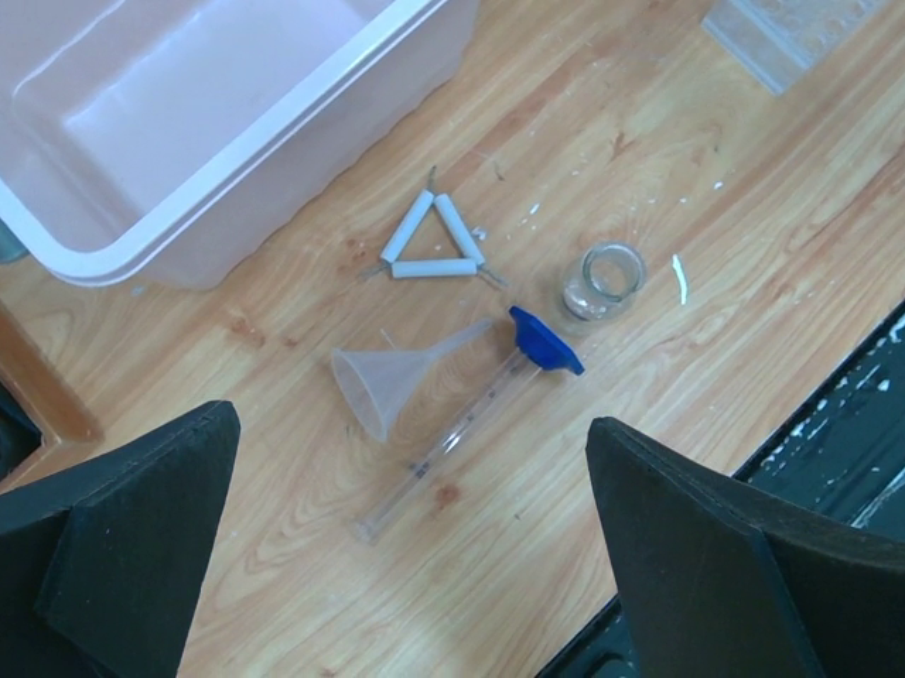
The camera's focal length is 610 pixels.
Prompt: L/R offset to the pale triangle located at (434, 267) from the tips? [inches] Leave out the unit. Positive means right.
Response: +0.4

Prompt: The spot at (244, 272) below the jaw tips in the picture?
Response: no

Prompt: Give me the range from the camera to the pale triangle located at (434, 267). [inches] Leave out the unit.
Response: 15.6

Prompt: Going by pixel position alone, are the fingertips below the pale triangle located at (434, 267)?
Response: yes

